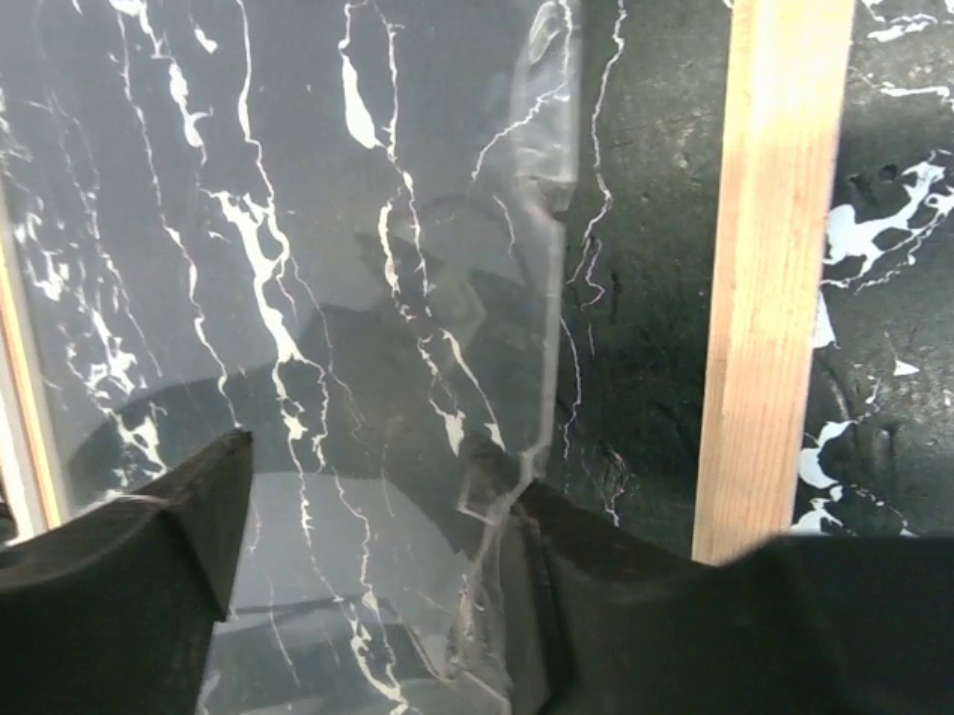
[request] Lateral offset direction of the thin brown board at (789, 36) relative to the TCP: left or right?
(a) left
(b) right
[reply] (b) right
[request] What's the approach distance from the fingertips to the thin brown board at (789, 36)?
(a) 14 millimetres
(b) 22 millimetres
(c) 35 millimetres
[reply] (c) 35 millimetres
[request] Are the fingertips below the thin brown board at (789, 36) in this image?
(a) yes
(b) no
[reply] (a) yes
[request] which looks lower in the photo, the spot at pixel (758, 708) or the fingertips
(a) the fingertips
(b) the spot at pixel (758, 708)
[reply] (b) the spot at pixel (758, 708)
